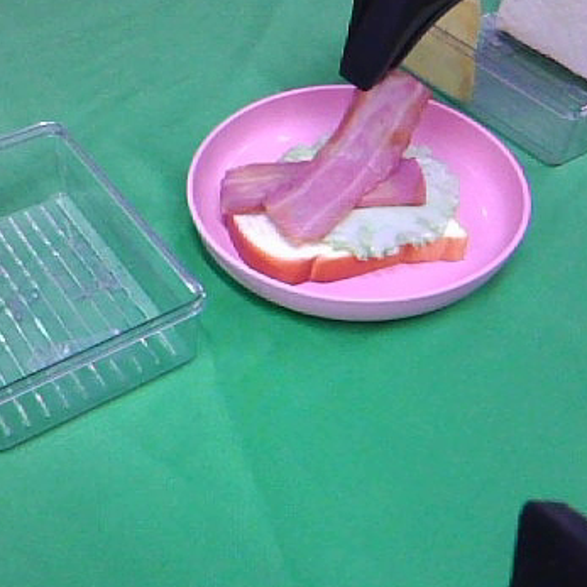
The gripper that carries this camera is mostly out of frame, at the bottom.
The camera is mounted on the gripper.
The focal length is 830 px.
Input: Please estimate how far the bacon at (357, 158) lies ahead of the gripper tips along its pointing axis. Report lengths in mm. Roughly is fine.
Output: Only counting the approach direction, the bacon at (357, 158) is forward of the fingertip plane by 426 mm.
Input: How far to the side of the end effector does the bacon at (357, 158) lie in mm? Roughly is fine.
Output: With respect to the gripper tips, the lateral displacement of the bacon at (357, 158) is 80 mm right.
